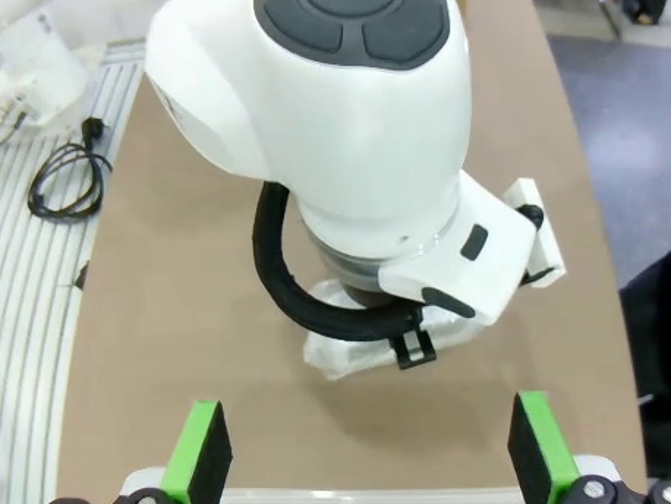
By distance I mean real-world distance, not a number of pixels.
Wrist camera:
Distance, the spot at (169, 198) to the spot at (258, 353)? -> approximately 8.9 inches
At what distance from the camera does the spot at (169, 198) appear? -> approximately 24.4 inches
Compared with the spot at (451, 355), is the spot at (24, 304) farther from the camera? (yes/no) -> yes
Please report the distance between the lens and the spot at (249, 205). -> approximately 23.9 inches
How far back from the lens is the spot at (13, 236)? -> approximately 30.6 inches
